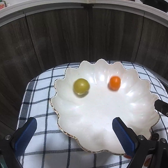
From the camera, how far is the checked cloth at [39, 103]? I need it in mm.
256 millimetres, roughly.
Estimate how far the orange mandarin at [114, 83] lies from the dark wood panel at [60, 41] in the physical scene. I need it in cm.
39.7 centimetres
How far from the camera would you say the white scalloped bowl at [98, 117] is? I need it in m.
Roughly 0.228 metres.
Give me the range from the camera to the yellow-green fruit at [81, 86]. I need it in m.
About 0.246 metres from the camera.
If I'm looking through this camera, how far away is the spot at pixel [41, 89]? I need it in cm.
Roughly 29.9 centimetres.
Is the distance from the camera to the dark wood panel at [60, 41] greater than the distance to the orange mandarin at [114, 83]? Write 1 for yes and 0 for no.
1
